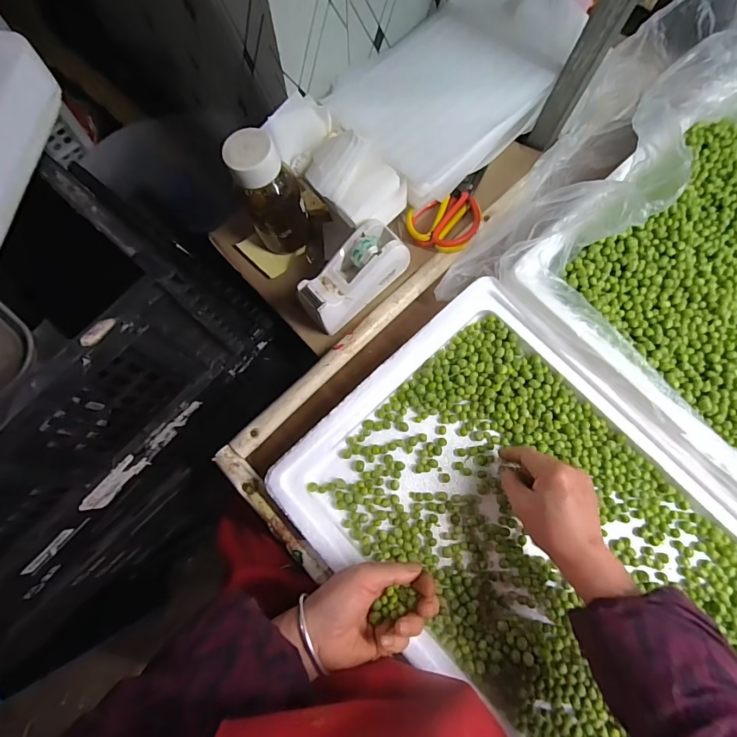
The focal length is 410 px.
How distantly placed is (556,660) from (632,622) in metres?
0.159

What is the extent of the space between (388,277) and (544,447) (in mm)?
268

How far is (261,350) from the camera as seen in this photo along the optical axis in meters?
0.557

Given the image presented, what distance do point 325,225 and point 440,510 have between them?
393 millimetres

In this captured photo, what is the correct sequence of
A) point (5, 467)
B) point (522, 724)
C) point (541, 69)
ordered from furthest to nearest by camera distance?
1. point (541, 69)
2. point (522, 724)
3. point (5, 467)

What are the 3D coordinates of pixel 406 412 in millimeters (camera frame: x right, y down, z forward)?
(45, 51, 479)

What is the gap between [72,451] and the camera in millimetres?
384

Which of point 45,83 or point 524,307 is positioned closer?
point 45,83

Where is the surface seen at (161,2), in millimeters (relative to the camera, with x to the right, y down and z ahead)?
(-281, -494, 557)

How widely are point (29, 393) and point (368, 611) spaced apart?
0.320 meters

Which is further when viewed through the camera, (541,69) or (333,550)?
(541,69)

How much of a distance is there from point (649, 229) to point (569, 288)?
165 mm

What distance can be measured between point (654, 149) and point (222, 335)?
533mm

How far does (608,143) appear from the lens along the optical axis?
548 mm

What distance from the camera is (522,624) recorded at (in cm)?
42.4

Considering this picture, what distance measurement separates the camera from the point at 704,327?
1.606ft

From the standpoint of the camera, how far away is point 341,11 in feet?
1.489

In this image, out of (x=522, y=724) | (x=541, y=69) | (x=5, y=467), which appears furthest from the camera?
(x=541, y=69)

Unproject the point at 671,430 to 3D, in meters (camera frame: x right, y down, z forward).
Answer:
(0.326, 0.067, 0.443)

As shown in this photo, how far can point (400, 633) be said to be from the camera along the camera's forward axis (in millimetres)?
340

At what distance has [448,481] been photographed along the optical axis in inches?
18.12

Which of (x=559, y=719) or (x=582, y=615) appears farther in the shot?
(x=559, y=719)

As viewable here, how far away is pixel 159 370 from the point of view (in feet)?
1.317
